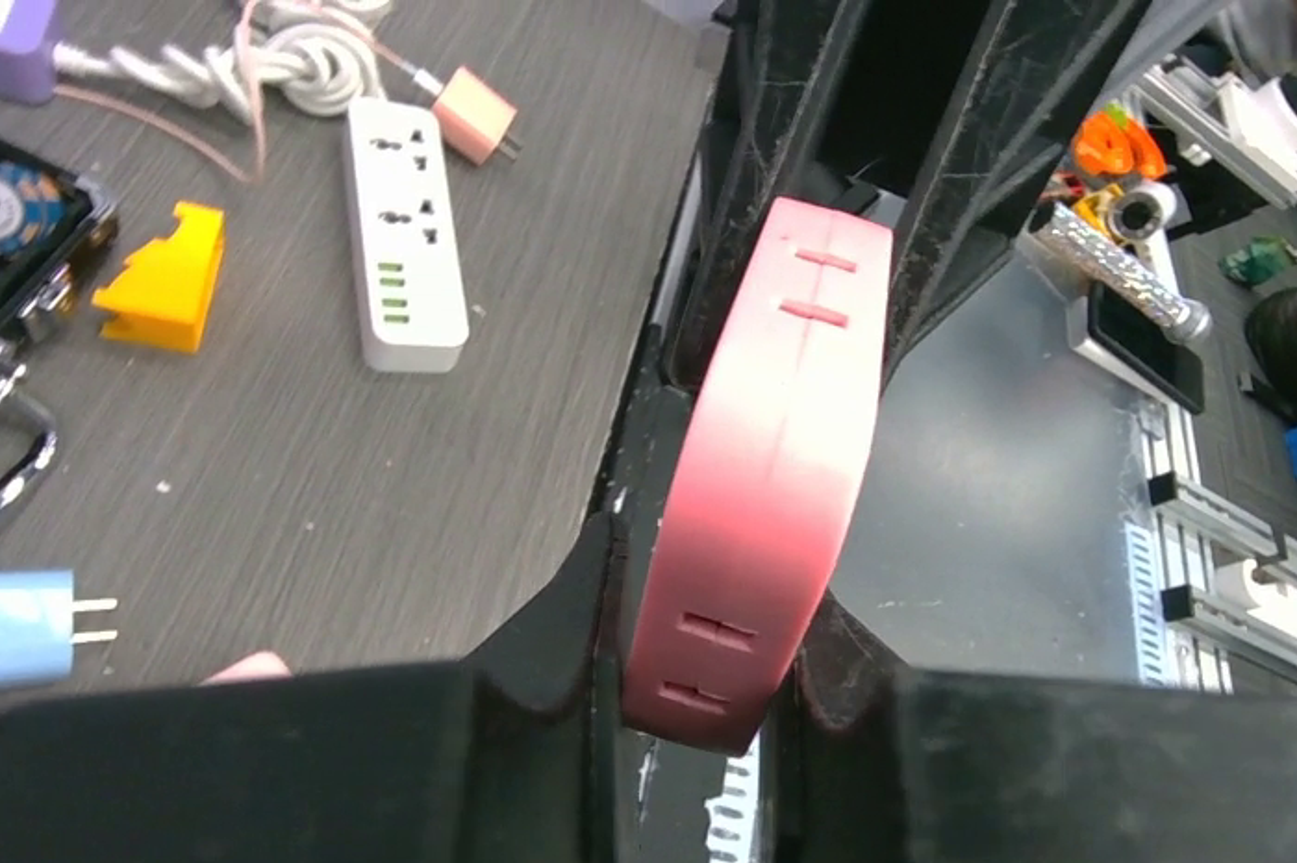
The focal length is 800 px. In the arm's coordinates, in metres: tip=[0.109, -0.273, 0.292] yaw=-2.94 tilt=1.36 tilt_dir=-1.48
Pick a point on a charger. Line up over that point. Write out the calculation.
Charger: pixel (4, 612)
Spot straight below the gripper: (421, 724)
Gap right in the picture ≈ -0.157 m
Gap up in the picture ≈ 0.025 m
Picture right, in the arm's axes = (cos(yaw), sin(yaw)) = (cos(-2.94), sin(-2.94)) = (-0.980, -0.200)
Picture up, in the arm's axes = (-sin(yaw), cos(yaw)) = (0.200, -0.980)
Move = gap right × picture right + gap up × picture up = -0.157 × (-0.980, -0.200) + 0.025 × (0.200, -0.980) = (0.159, 0.007) m
Target = tip + move = (0.109, -0.273) + (0.159, 0.007) = (0.268, -0.266) m
Distance to move = √(0.159² + 0.007²) = 0.159 m
Lined up to begin with (within 0.02 m)? 0.159 ≥ 0.02, so no
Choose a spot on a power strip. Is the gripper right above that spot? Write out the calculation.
Power strip: pixel (397, 180)
Spot straight below the gripper: (421, 724)
Gap right in the picture ≈ -0.064 m
Gap up in the picture ≈ 0.281 m
Picture right, in the arm's axes = (cos(yaw), sin(yaw)) = (cos(-2.94), sin(-2.94)) = (-0.980, -0.200)
Picture up, in the arm's axes = (-sin(yaw), cos(yaw)) = (0.200, -0.980)
Move = gap right × picture right + gap up × picture up = -0.064 × (-0.980, -0.200) + 0.281 × (0.200, -0.980) = (0.119, -0.263) m
Target = tip + move = (0.109, -0.273) + (0.119, -0.263) = (0.228, -0.536) m
Distance to move = √(0.119² + (-0.263)²) = 0.289 m
Lined up (within 0.02 m)? 0.289 ≥ 0.02, so no
